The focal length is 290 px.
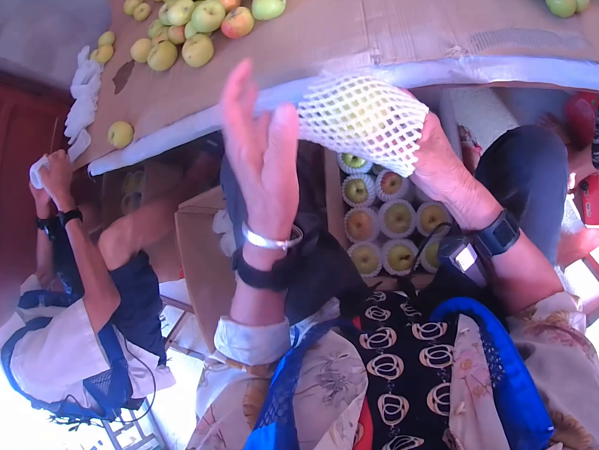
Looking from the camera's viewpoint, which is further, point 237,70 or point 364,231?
point 364,231

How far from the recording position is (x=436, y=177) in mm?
232

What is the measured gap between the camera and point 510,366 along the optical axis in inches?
5.80

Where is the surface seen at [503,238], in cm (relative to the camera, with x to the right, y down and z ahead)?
(19.8, 1.5, 22.8)

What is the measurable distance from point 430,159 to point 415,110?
0.145 ft

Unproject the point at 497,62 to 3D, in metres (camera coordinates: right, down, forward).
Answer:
(0.271, -0.236, 0.286)

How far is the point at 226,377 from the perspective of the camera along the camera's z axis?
0.28 meters

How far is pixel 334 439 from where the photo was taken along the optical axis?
0.15 metres

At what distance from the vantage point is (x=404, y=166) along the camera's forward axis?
0.717 ft

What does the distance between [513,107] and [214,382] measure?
93.0 centimetres

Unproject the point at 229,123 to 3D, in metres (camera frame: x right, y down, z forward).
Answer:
(-0.056, -0.076, 0.207)

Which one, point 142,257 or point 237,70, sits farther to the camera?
point 142,257

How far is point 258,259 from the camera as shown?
24.8 cm

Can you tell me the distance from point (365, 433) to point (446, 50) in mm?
465

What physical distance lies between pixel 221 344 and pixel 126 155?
511 millimetres

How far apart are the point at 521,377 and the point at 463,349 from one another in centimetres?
7.9

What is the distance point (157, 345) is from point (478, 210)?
865 millimetres

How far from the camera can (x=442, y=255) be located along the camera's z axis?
0.829 feet

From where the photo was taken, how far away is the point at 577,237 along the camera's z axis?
52.5 cm

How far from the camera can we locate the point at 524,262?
0.23 meters
